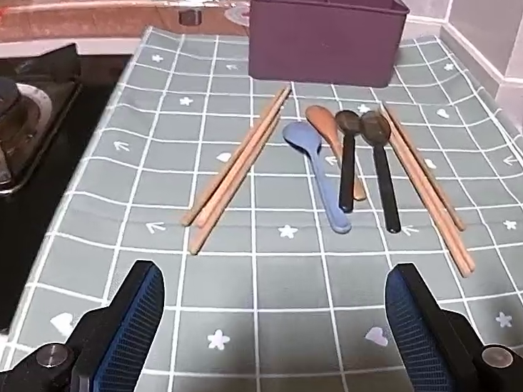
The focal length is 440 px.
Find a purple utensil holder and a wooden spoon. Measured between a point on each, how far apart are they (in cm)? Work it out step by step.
Purple utensil holder: pixel (312, 33), depth ≈ 50.1 cm
Wooden spoon: pixel (320, 117), depth ≈ 45.8 cm
Offset across the image ≈ 10.3 cm
Depth offset = 50.1 - 45.8 = 4.3 cm
Total distance = √(offset across the image² + depth offset²) = √(10.3² + 4.3²) = 11.2 cm
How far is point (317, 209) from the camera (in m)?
0.354
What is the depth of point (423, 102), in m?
0.518
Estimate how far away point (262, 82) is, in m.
0.528
